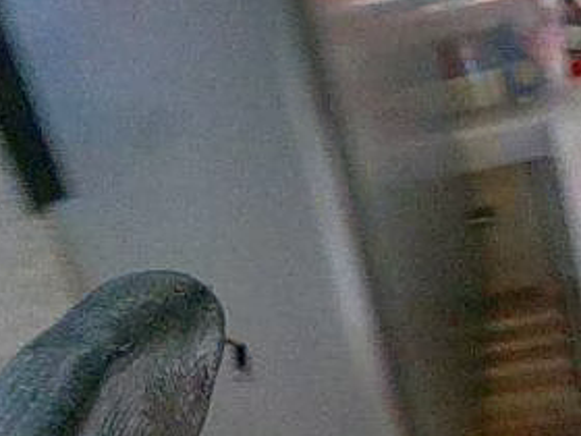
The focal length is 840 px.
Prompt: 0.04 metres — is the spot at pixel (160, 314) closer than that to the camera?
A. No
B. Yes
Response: A

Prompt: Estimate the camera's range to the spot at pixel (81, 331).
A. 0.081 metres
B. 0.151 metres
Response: A

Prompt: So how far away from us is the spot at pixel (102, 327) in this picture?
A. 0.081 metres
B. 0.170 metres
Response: A

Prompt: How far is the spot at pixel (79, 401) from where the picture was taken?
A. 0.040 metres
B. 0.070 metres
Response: B

